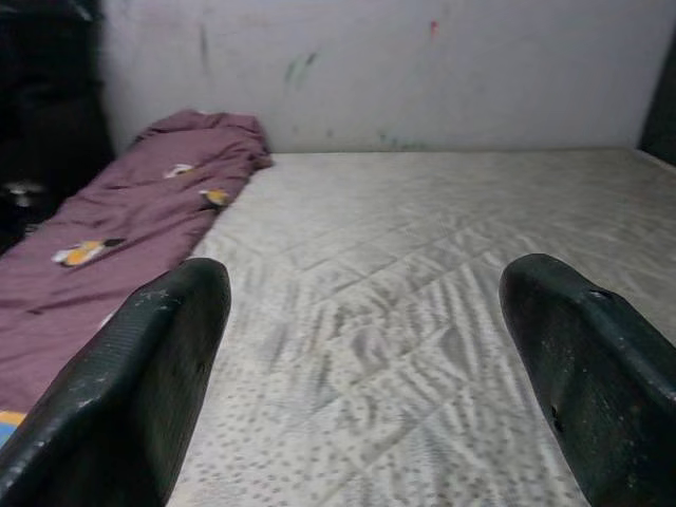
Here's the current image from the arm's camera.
Calculate the distance from the spot at (592, 322) to the spot at (218, 218). (in centimetres) A rough figure will do. Number only. 104
Which one is deeper in the image, the spot at (637, 196) or the spot at (369, 353)? spot at (637, 196)
Measure the straight-line distance from the spot at (658, 231) to the spot at (452, 416). (in centimetres) A rough figure will do. Number only. 72
Does the spot at (658, 231) sit beyond the 200 cm mark from the camera? Return a boolean. false
